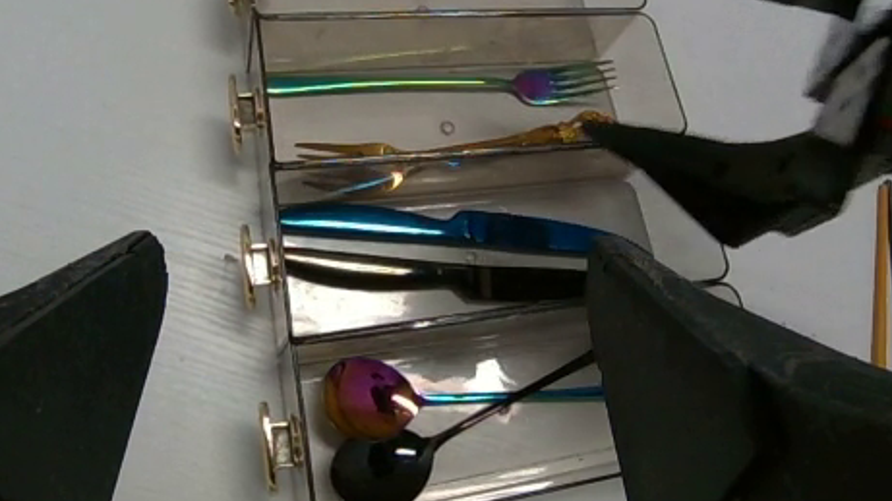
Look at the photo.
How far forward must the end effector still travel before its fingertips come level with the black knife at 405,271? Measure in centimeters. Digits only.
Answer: 13.1
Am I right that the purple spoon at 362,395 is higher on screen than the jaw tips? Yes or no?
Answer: no
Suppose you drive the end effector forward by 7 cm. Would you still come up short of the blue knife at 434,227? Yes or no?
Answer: yes
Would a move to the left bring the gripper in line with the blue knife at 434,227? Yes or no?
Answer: no
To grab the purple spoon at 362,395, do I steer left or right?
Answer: left
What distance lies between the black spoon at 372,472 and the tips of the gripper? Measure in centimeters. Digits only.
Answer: 22.8
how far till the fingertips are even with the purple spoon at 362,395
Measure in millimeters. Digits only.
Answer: 58
